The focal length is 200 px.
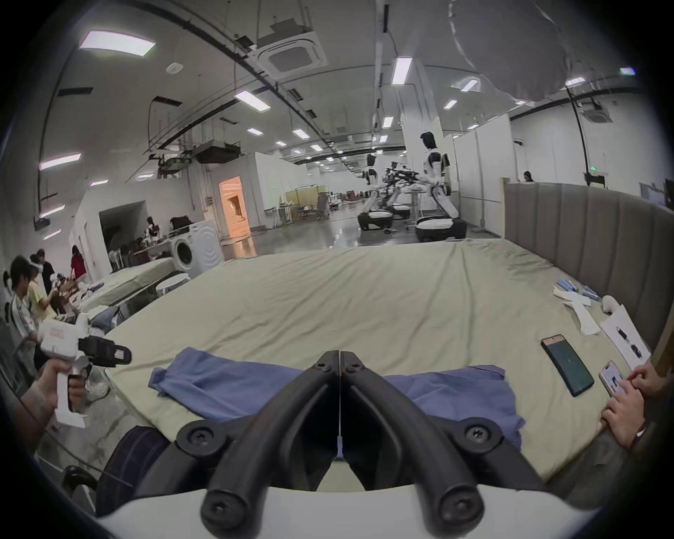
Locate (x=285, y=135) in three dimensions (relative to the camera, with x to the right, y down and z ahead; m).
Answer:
(-2.120, -5.546, 6.890)

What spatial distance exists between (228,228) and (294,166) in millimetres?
3710

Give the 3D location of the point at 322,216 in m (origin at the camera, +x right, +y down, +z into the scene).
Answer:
(-0.538, -2.041, 7.433)

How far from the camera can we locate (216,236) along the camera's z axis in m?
2.821

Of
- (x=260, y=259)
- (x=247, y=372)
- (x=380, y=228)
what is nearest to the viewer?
(x=247, y=372)

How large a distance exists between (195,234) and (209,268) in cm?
55.9

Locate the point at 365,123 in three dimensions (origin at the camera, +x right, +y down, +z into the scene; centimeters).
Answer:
(116.3, -593.4, 664.2)

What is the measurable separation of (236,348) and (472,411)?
500 mm

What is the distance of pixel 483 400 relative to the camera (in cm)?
20.5

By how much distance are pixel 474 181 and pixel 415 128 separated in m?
3.307

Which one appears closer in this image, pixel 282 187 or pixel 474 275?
pixel 474 275

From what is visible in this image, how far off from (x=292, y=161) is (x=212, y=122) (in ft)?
12.543

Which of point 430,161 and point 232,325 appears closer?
point 232,325

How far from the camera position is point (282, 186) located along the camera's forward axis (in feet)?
25.700

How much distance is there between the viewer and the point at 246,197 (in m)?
6.986

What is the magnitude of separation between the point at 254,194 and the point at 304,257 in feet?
23.128

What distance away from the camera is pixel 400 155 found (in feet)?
23.091

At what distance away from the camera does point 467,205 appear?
335.9 centimetres

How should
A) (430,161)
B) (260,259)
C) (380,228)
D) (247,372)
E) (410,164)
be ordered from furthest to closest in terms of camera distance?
(410,164), (380,228), (430,161), (260,259), (247,372)

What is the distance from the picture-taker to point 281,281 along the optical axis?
82.0 cm

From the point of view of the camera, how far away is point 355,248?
3.823 ft

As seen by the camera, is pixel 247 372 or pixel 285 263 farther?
pixel 285 263

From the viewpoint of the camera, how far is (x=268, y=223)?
23.779 ft
